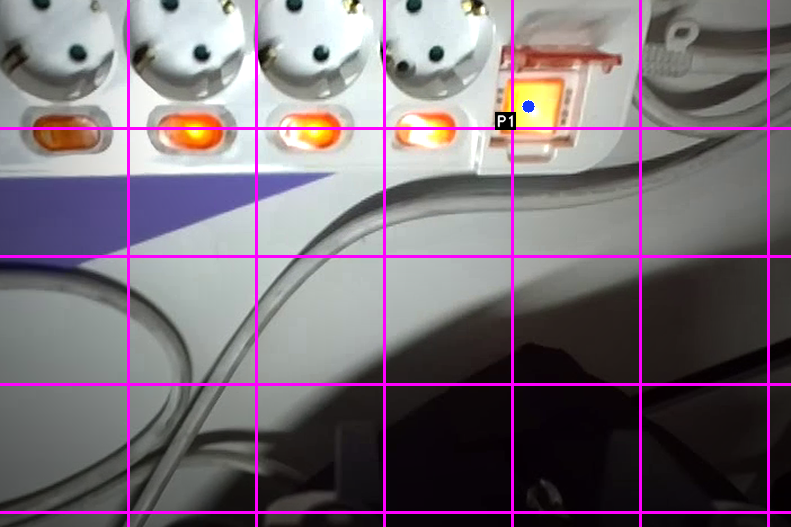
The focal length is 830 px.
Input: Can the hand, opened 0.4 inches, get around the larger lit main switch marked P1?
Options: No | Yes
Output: No
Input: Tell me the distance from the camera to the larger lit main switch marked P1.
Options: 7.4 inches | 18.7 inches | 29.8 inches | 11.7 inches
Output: 11.7 inches
